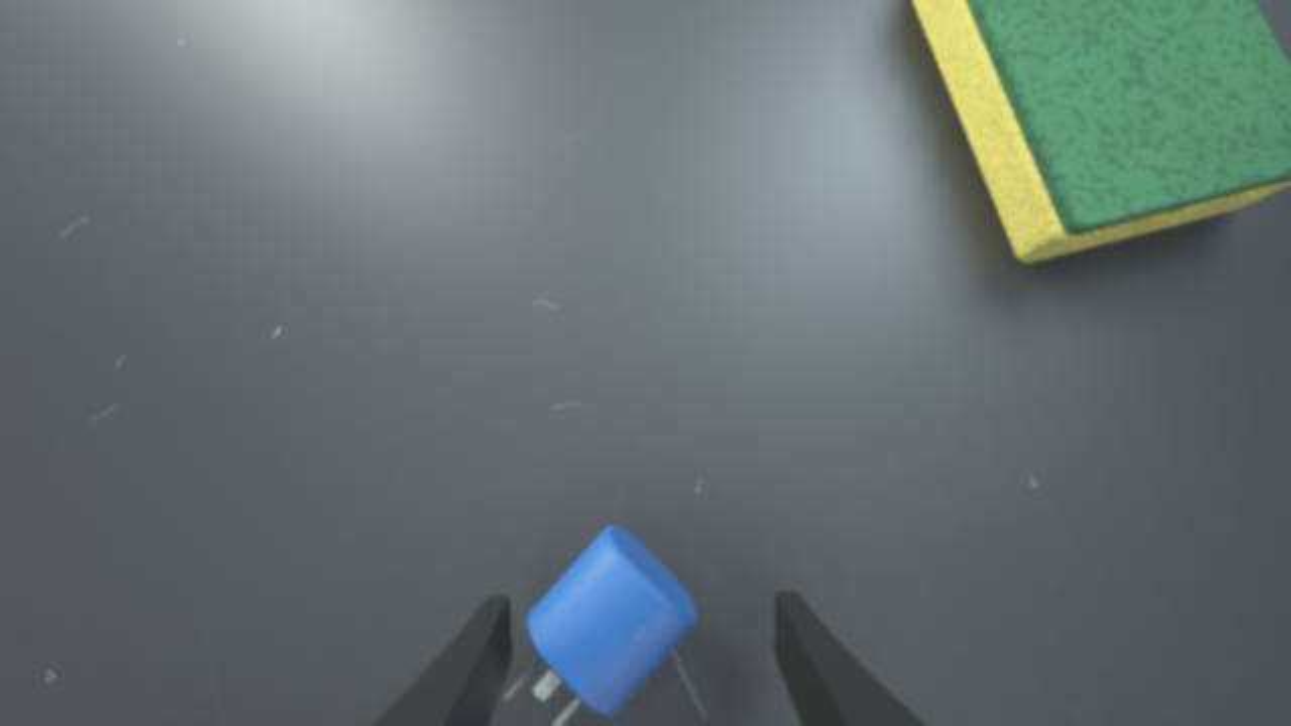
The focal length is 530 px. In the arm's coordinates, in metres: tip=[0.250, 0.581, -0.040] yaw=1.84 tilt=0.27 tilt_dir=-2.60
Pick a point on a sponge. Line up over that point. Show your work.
Sponge: pixel (1114, 111)
Spot straight below the gripper: (647, 606)
Error right in the picture ≈ 0.126 m
Error up in the picture ≈ 0.130 m
Picture right, in the arm's axes = (cos(yaw), sin(yaw)) = (cos(1.84), sin(1.84)) = (-0.266, 0.964)
Picture up, in the arm's axes = (-sin(yaw), cos(yaw)) = (-0.964, -0.266)
Move = error right * picture right + error up * picture up = 0.126 * (-0.266, 0.964) + 0.130 * (-0.964, -0.266) = (-0.159, 0.087) m
Goal = tip + move = (0.250, 0.581) + (-0.159, 0.087) = (0.091, 0.668) m
Distance to move = sqrt((-0.159)^2 + 0.087^2) = 0.181 m
Lined up before moving (within 0.02 m)? 0.181 >= 0.02, so no
